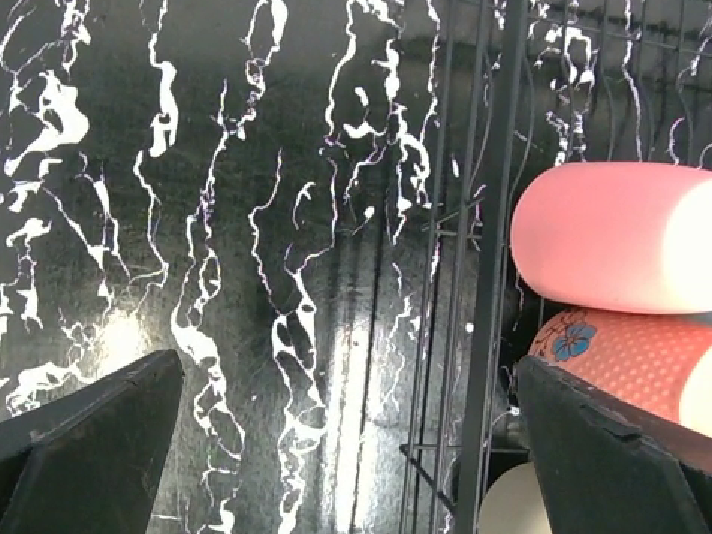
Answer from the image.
Depth difference? point (32, 174) vs. point (560, 421). Answer in meters. Roughly is fine. Number only.

0.19

What's the depth of point (238, 244) in this frame? Answer in meters. Roughly is fine. Number only.

0.32

depth from camera for point (407, 130)
Answer in meters. Roughly is fine. Number only.

0.35

I'd like the distance from the camera to point (519, 184). Answer in meters. Roughly is fine. Number only.

0.36

quick q: point (232, 376) under 0.25 m from the cam? (yes/no)

No.

What's the depth of point (612, 504) in this frame? Answer in meters. Roughly is fine. Number only.

0.09

If I drew a straight line from point (232, 376) to point (560, 421), how long would it be? Answer in meters. Roughly is fine. Number only.

0.23

Give the 3D distance separating point (407, 130) and point (238, 244). Answer in meters. Roughly is fine. Number only.

0.12

